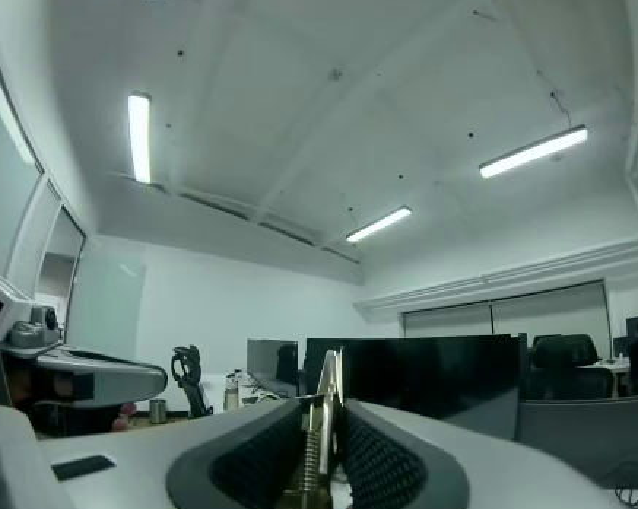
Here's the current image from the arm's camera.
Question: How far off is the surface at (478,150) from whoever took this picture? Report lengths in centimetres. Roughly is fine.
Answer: About 238 cm.

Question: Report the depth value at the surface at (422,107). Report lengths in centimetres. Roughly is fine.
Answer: Maybe 210 cm.

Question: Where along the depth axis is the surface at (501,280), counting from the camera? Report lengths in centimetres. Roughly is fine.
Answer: 259 cm, roughly.

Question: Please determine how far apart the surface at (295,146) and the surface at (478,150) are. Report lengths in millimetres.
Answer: Looks like 2329 mm.

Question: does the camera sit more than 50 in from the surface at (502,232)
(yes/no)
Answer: Yes.

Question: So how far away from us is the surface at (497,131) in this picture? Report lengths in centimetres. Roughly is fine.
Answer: Estimated at 206 cm.

